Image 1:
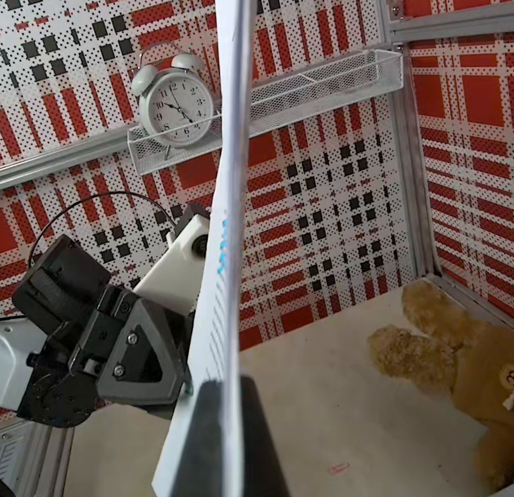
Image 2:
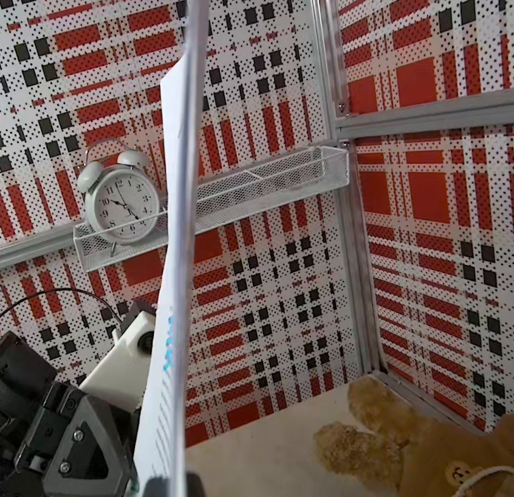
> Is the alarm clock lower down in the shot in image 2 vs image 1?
yes
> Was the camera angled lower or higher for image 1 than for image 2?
lower
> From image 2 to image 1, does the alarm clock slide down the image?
no
